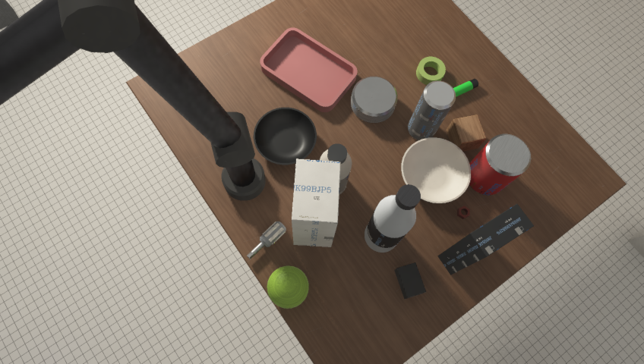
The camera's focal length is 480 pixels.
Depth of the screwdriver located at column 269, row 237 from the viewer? 80.6 cm
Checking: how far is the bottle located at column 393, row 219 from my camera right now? 67.4 cm
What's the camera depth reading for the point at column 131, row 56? 42.9 cm
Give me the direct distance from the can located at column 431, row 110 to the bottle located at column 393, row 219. 21.9 cm
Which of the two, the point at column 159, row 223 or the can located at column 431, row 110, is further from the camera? the point at column 159, row 223
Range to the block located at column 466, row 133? 85.7 cm
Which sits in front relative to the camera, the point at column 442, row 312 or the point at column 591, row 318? the point at column 442, row 312
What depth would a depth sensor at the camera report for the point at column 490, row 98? 93.6 cm
